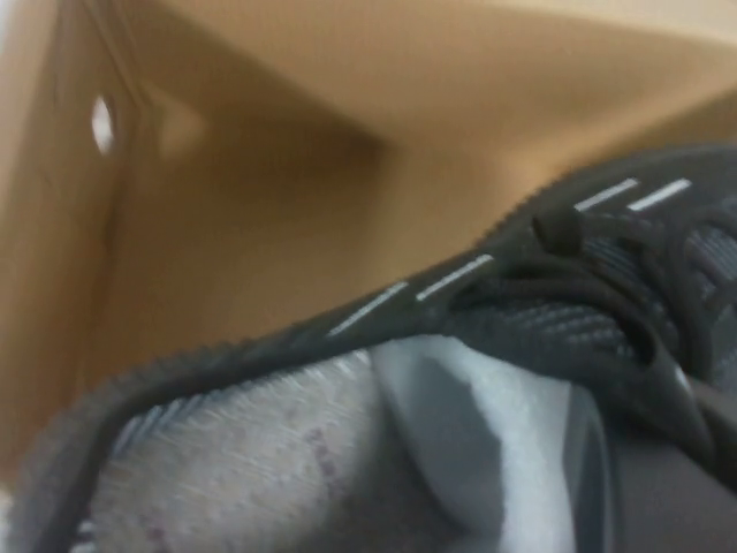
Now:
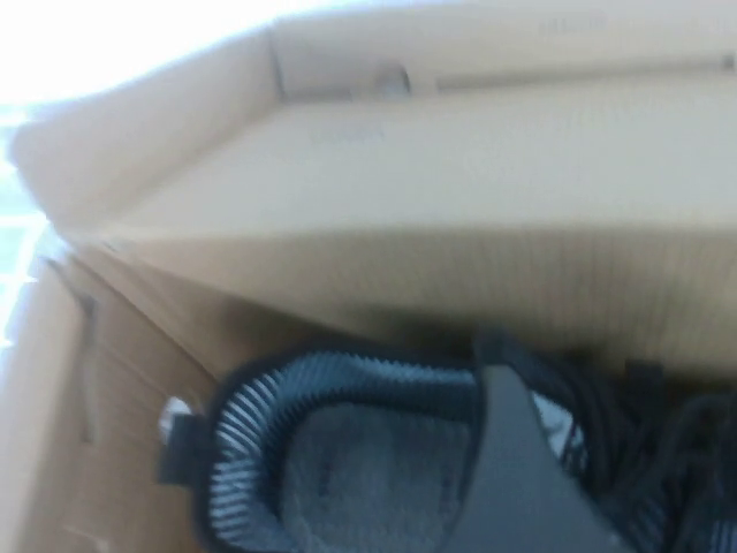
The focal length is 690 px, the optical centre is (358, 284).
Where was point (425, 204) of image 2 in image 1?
out of view
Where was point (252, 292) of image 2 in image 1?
[194, 26]
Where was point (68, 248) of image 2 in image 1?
out of view
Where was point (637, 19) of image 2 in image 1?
out of view
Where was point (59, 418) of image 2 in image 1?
[49, 91]
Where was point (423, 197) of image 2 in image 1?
out of view
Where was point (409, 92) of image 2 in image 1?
out of view
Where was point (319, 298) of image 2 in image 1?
[245, 41]
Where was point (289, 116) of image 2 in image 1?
out of view
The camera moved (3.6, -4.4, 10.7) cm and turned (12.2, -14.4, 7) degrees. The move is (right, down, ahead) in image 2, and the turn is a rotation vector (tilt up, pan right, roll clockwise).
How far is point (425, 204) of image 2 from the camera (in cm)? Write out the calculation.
In image 1: out of view, so can't triangulate
Estimated depth ≈ 20.1 cm
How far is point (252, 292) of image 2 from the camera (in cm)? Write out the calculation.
In image 1: (194, 26)
Lens distortion: small
Corrected for the turn = (194, 26) rotated by (-12.2, 14.4, -7) degrees = (355, 198)
Disparity in x = 355 - 252 = 103 px
Pixels from centre = 355 - 358 = -3 px
Depth = (focal length × move right - pixels from centre × move ahead) / disparity = (690 × 3.6 - (-3) × 10.7) / 103 = (2484 - (-32.1)) / 103 = 2516.1 / 103 = 24.4 cm
